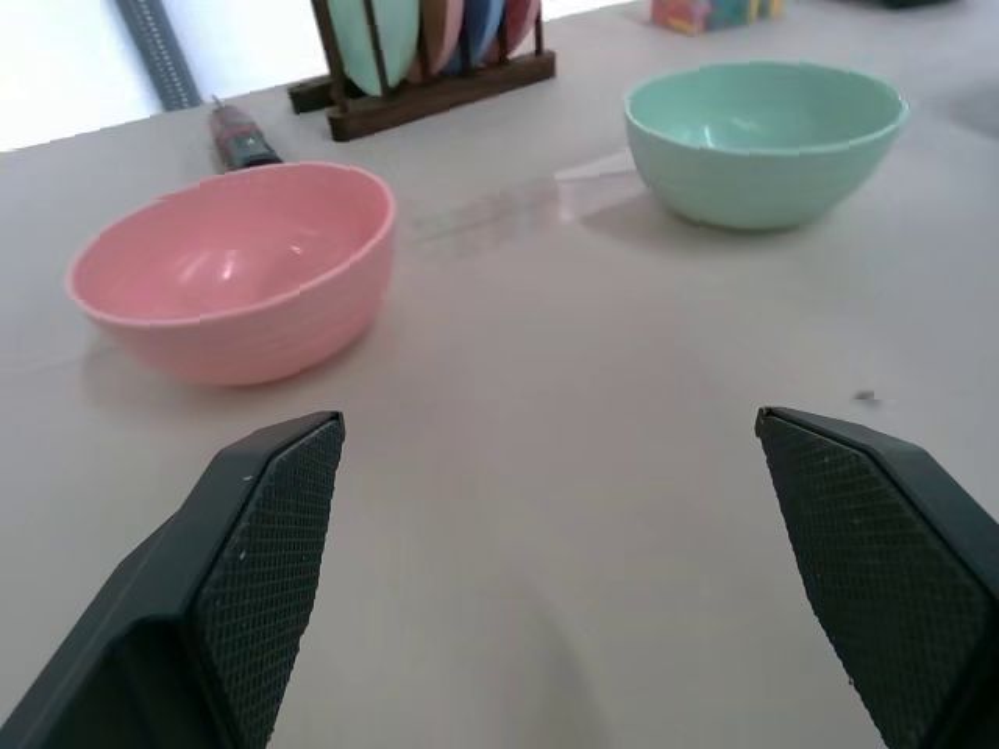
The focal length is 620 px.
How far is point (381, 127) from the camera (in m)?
0.514
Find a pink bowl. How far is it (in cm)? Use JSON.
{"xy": [241, 280], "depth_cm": 32.1}
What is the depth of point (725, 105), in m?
0.368
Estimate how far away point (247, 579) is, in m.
0.066
